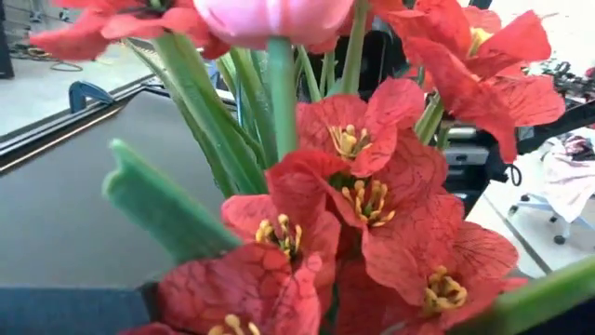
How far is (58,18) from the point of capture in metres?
4.224

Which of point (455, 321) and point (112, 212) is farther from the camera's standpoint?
point (112, 212)

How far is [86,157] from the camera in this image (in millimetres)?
497

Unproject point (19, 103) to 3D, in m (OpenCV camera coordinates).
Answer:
(-2.166, -0.511, 2.303)

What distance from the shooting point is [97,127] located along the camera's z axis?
58.4cm

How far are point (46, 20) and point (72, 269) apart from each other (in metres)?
5.339

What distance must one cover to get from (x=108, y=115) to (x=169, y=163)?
0.726 feet

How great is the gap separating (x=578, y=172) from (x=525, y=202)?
1.985ft

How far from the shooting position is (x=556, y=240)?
2389mm

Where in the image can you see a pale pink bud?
[278,19]

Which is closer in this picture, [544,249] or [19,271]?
[19,271]

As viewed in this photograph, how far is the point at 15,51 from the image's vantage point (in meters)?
3.155

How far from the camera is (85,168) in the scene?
474 mm

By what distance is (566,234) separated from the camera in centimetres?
243.2

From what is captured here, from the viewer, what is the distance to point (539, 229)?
8.181 feet

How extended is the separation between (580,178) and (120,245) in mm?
2881

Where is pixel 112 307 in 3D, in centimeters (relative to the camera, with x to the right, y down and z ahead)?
(-2.2, 1.6, 3.6)

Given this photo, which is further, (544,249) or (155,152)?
(544,249)
